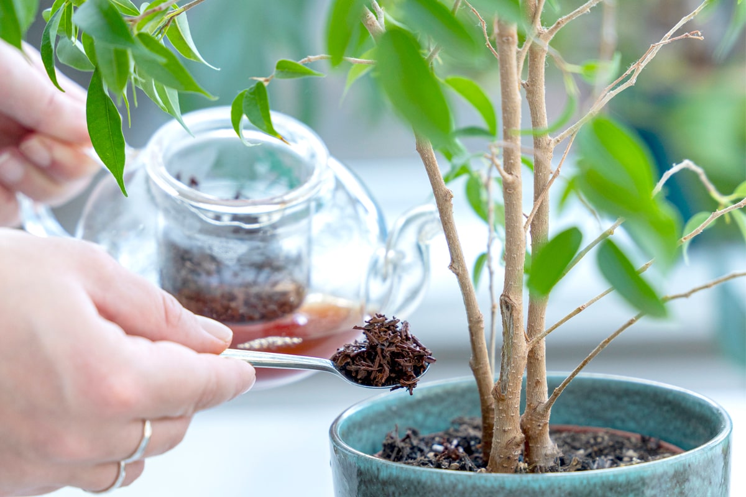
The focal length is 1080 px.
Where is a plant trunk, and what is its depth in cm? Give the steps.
Pixel: (539, 235)
Endpoints: (536, 470), (539, 15)
Apparent span = √((539 − 536)² + (470 − 15)²) = 455 px
Physical span ≈ 18.4 cm
Distance from the camera = focal length × physical span / apparent span = 1080 × 18.4 / 455 = 43.7 cm
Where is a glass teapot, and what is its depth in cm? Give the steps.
Pixel: (257, 235)
Endpoints: (21, 200), (424, 286)
Apparent span = √((424 − 21)² + (286 − 200)²) = 412 px
Physical span ≈ 22.0 cm
Distance from the camera = focal length × physical span / apparent span = 1080 × 22.0 / 412 = 57.7 cm
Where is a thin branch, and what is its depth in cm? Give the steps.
Pixel: (492, 269)
Endpoints: (490, 167), (493, 369)
Apparent span = √((493 − 490)² + (369 − 167)²) = 202 px
Physical span ≈ 8.9 cm
Distance from the camera = focal length × physical span / apparent span = 1080 × 8.9 / 202 = 47.6 cm
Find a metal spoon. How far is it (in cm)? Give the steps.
Pixel: (295, 363)
Endpoints: (224, 351), (421, 377)
Apparent span = √((421 − 224)² + (377 − 351)²) = 199 px
Physical span ≈ 8.4 cm
Distance from the camera = focal length × physical span / apparent span = 1080 × 8.4 / 199 = 45.6 cm
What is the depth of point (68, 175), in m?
0.66
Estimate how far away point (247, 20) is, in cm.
77.6
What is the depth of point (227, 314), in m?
0.55
